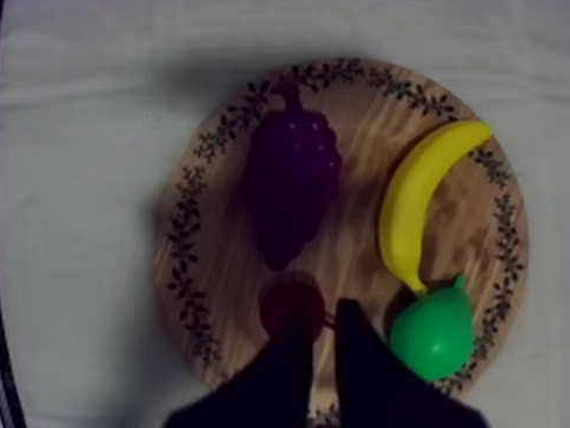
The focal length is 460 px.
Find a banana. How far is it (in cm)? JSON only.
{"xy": [449, 143], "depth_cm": 34.8}
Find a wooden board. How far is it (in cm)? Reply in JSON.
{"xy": [383, 104], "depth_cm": 37.2}
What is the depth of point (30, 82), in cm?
30.3
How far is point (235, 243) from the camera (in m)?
0.340
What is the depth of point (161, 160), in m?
0.331
